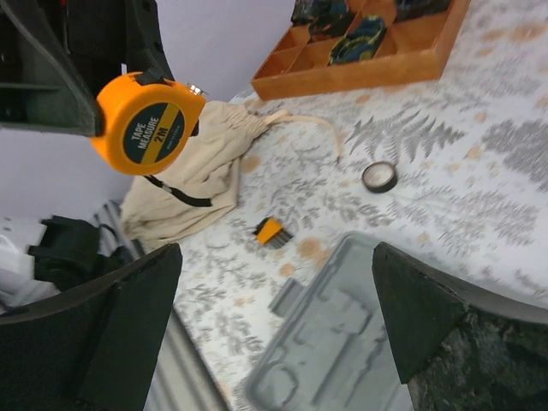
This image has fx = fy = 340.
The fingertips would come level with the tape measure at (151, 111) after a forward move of 0.073 m.
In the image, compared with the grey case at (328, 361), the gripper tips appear higher.
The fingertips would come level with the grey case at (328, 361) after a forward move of 0.006 m.
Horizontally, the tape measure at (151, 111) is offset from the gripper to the left.
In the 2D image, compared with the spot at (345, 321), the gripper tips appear higher.
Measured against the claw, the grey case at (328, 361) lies right.
